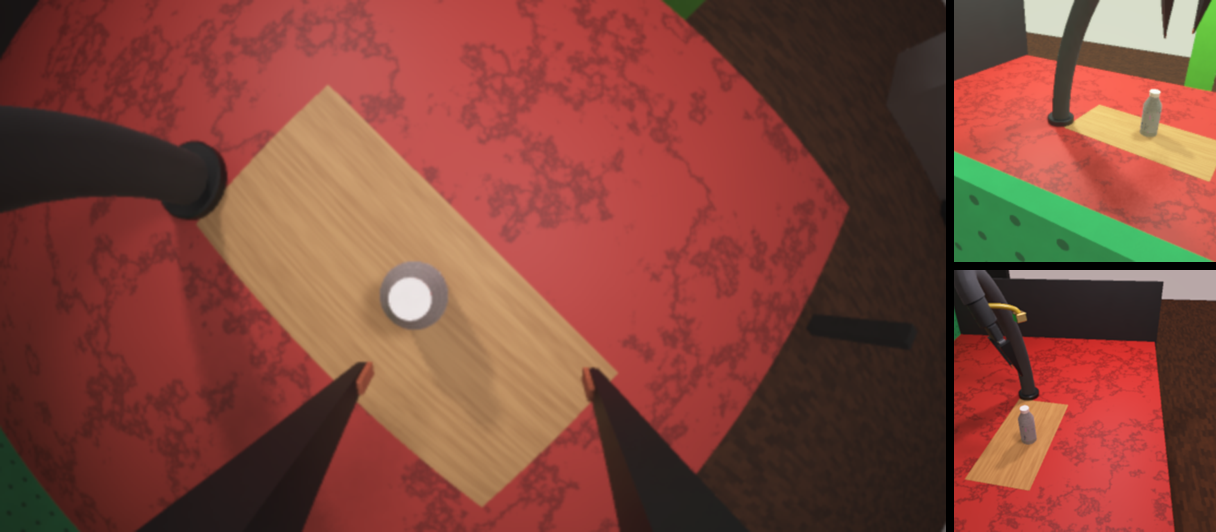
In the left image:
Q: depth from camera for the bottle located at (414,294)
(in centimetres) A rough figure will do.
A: 31 cm
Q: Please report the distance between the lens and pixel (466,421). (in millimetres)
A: 451 mm
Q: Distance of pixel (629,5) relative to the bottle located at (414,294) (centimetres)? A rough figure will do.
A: 46 cm
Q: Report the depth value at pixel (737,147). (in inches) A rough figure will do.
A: 19 in
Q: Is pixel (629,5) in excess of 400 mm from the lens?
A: yes
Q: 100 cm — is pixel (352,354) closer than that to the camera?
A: yes
